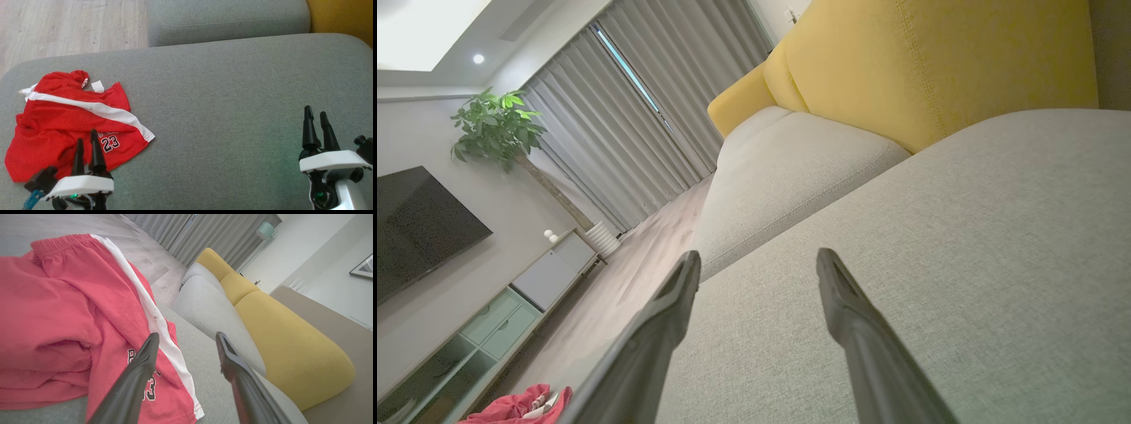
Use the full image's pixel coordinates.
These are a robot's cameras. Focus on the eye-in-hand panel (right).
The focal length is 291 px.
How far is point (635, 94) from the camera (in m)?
3.289
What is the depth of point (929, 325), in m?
0.200
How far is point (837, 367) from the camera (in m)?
0.212
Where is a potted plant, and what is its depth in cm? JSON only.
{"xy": [494, 123], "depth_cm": 260.2}
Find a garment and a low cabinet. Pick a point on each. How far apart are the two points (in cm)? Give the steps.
Garment: pixel (518, 403), depth ~ 44.2 cm
Low cabinet: pixel (524, 289), depth ~ 208.8 cm
Gap in the image plane ~ 131.8 cm
Depth gap = 208.8 - 44.2 = 164.6 cm
Total distance = sqrt(gap in the image plane**2 + depth gap**2) = sqrt(131.8**2 + 164.6**2) = 210.9 cm
